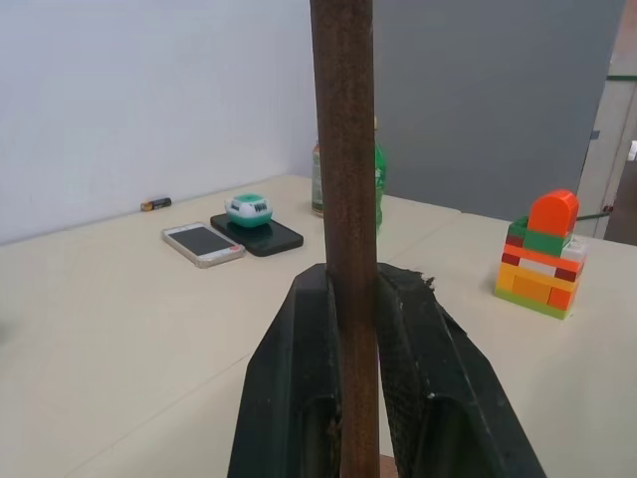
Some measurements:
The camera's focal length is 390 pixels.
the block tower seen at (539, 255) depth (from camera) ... 14 inches
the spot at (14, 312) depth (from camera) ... 14 inches
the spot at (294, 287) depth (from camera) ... 3 inches
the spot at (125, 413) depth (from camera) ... 10 inches
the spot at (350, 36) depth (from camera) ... 3 inches
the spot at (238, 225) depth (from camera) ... 22 inches
